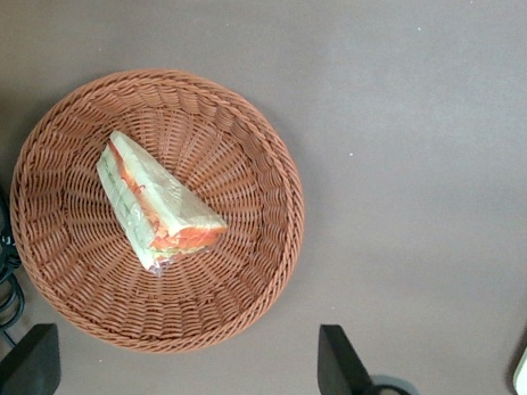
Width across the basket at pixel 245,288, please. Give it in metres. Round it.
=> Probably around 0.29 m.
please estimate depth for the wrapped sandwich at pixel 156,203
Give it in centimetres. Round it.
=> It's about 38 cm away.
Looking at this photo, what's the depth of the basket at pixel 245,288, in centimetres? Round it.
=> 48 cm.
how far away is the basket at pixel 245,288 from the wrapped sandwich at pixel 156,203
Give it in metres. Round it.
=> Looks like 0.16 m.
